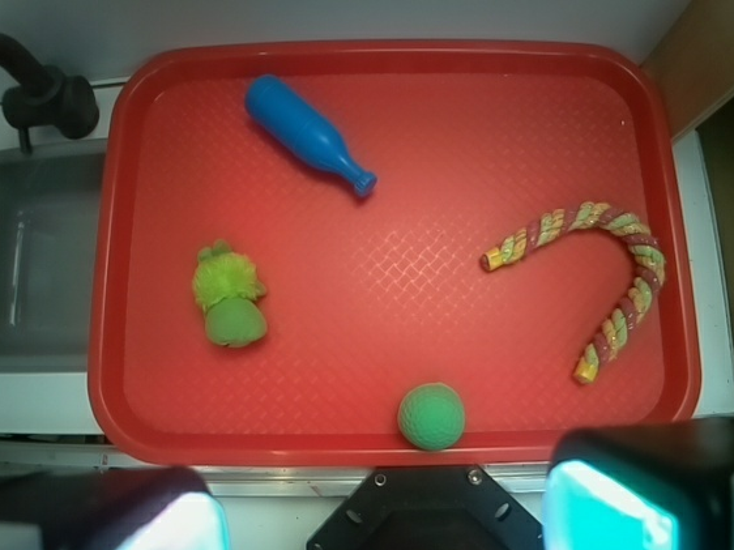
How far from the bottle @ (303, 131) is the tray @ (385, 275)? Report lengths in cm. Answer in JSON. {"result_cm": 10.9}
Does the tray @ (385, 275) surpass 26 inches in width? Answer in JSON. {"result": false}
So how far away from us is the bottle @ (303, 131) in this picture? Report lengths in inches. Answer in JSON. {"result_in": 11.0}
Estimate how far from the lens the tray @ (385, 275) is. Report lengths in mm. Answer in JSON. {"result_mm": 290}
